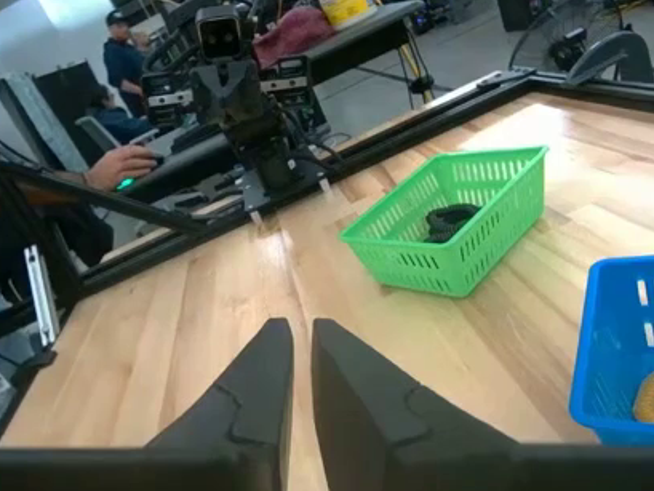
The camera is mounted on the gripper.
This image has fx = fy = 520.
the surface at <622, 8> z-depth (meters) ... 4.236
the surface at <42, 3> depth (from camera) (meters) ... 4.584
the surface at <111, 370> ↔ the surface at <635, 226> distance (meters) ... 0.485
